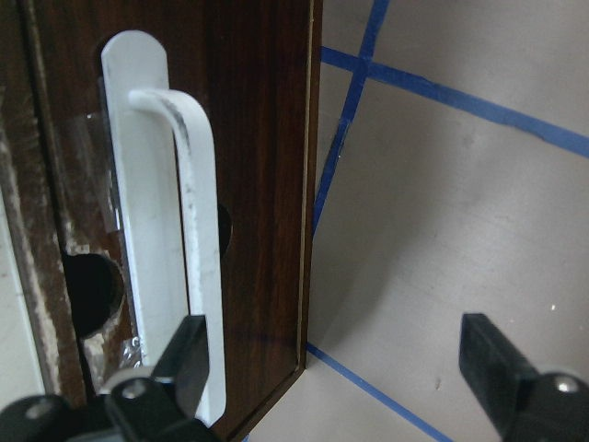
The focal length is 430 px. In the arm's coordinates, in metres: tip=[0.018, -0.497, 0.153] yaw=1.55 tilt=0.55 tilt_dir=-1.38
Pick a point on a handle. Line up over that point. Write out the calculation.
Handle: pixel (144, 108)
Spot straight below the gripper: (442, 216)
Gap right in the image ≈ -0.076 m
Gap up in the image ≈ 0.076 m
Image right, in the arm's axes = (cos(yaw), sin(yaw)) = (cos(1.55), sin(1.55)) = (0.021, 1.000)
Image up, in the arm's axes = (-sin(yaw), cos(yaw)) = (-1.000, 0.021)
Move = gap right · image right + gap up · image up = -0.076 · (0.021, 1.000) + 0.076 · (-1.000, 0.021) = (-0.078, -0.074) m
New position = tip + move = (0.018, -0.497) + (-0.078, -0.074) = (-0.060, -0.571) m
Length of the move = √((-0.078)² + (-0.074)²) = 0.108 m
Lined up before moving (within 0.02 m)? 0.108 ≥ 0.02, so no
